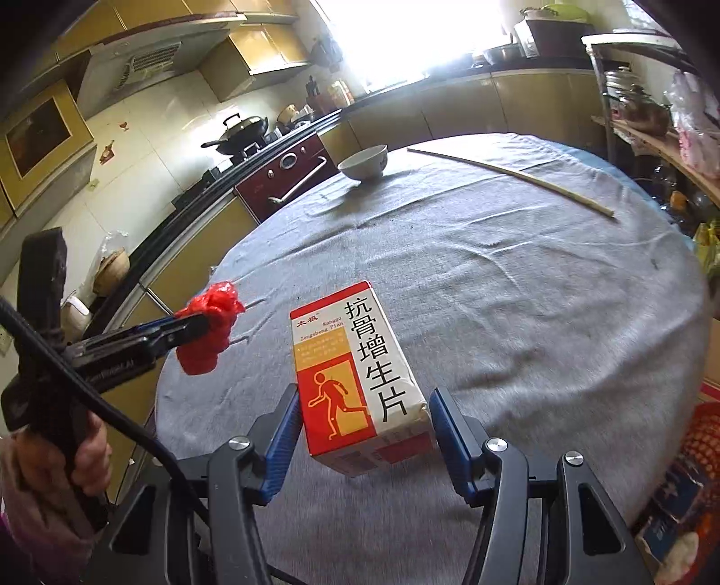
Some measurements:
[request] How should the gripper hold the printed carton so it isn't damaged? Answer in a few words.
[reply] Grip its sides gently, without crushing.
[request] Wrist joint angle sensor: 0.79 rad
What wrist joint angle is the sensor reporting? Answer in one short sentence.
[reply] The wrist joint angle is 0.79 rad.
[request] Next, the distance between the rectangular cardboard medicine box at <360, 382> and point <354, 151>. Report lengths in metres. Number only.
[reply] 1.594
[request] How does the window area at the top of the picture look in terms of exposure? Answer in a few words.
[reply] Overexposed and washed out.
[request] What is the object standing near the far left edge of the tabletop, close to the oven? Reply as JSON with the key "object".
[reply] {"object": "bowl"}
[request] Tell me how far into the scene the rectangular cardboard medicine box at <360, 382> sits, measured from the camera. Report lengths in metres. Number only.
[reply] 0.106
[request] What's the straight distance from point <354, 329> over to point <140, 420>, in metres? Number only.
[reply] 0.711
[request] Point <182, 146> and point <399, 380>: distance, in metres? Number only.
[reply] 1.611
